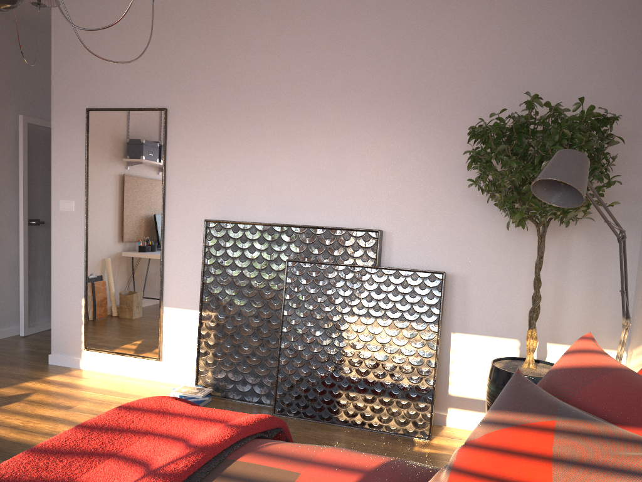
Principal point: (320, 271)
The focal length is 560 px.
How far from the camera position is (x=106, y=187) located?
4.18 m

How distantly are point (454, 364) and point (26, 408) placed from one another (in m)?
2.74

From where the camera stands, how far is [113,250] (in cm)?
421

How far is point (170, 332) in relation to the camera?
415cm

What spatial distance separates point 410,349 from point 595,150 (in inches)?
59.0

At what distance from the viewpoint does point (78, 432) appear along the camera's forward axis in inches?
65.4

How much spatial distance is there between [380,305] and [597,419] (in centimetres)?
216

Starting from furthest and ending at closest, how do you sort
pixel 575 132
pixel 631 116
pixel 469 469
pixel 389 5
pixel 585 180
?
pixel 389 5
pixel 631 116
pixel 575 132
pixel 585 180
pixel 469 469

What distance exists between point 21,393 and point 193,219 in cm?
166

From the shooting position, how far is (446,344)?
3.55 metres

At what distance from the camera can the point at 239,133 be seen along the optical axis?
3.85 metres

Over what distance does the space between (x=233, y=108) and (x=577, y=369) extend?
2951 mm

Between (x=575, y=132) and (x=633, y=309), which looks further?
(x=633, y=309)

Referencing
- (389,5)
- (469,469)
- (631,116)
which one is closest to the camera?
(469,469)

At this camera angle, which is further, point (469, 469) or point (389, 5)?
point (389, 5)

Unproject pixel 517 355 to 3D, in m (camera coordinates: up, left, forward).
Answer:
(-0.52, -1.22, 3.43)

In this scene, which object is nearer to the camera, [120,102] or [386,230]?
[386,230]

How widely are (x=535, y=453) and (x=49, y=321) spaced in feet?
17.9

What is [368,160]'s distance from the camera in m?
3.60

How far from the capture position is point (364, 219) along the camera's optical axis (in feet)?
11.9

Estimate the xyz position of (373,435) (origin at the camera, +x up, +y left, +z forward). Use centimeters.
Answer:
(-100, -32, 339)

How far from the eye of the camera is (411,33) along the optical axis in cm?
345

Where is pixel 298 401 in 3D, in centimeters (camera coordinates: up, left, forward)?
(-84, 15, 359)
